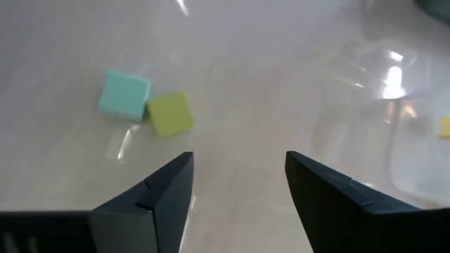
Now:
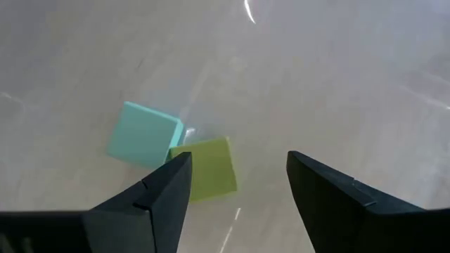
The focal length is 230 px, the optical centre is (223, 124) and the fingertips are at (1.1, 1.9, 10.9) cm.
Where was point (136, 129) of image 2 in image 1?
[119, 90]
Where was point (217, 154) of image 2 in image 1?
[177, 103]
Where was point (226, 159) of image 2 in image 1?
[184, 107]
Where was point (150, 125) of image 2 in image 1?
[129, 86]
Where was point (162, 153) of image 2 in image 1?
[139, 106]
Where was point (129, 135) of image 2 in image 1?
[114, 95]
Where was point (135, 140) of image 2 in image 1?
[119, 98]
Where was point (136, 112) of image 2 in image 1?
[119, 78]
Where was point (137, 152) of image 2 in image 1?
[122, 106]
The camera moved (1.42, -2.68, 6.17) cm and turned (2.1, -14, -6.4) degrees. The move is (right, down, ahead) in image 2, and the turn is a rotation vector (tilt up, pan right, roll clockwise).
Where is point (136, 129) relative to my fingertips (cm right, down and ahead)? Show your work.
In image 1: (119, 90)
Lens distortion: small
Without the rotation = (119, 90) rotated by (-2.1, 14, 6.4) degrees = (185, 93)
Disparity in x = 185 - 136 = 49 px
Pixels from centre = 185 - 223 = -38 px
Depth = (focal length × move right - pixels from centre × move ahead) / disparity = (230 × 1.42 - (-38) × 6.17) / 49 = (326.6 - (-234.46)) / 49 = 561.06 / 49 = 11.5 cm
Right of the camera = (x - centre x) × depth / focal length = (136 - 223) × 11.5 / 230 = -4.3 cm
Down from the camera = (y - centre y) × depth / focal length = (129 - 124) × 11.5 / 230 = 0.2 cm
Offset = (right, down, depth) - fingertips = (-4.3, 0.2, 11.5) - (1.1, 1.9, 10.9) = (-5.4, -1.7, 0.6) cm
Would closing now pinch that exact spot? no
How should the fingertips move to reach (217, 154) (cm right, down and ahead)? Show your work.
In image 1: (177, 103)
Lens distortion: small
Without the rotation = (177, 103) rotated by (-2.1, 14, 6.4) degrees = (236, 110)
Disparity in y = 110 - 154 = -44 px
Pixels from centre = 110 - 124 = -14 px
Depth = (focal length × move down - pixels from centre × move ahead) / disparity = (230 × (-2.68) - (-14) × 6.17) / (-44) = (-616.4 - (-86.38)) / (-44) = -530.02 / (-44) = 12.0 cm
Right of the camera = (x - centre x) × depth / focal length = (217 - 223) × 12.0 / 230 = -0.3 cm
Down from the camera = (y - centre y) × depth / focal length = (154 - 124) × 12.0 / 230 = 1.6 cm
Offset = (right, down, depth) - fingertips = (-0.3, 1.6, 12.0) - (1.1, 1.9, 10.9) = (-1.4, -0.3, 1.1) cm
Would closing now pinch that exact spot? maybe
